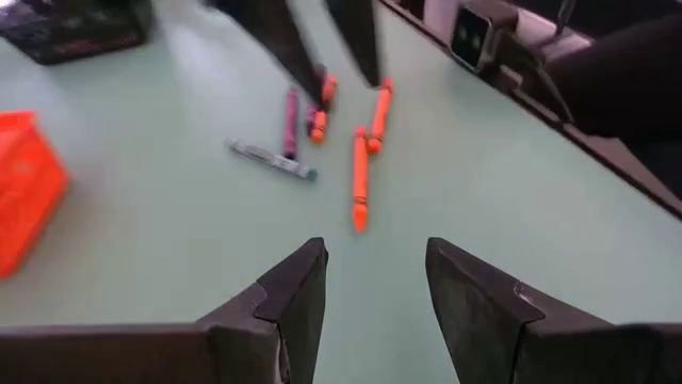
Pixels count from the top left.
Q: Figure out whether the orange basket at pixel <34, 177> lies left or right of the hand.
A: The orange basket at pixel <34, 177>? left.
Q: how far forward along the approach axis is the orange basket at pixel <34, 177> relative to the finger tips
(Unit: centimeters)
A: The orange basket at pixel <34, 177> is 14.1 centimeters ahead.
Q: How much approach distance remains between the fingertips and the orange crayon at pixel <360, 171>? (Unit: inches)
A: 5.1 inches or so.
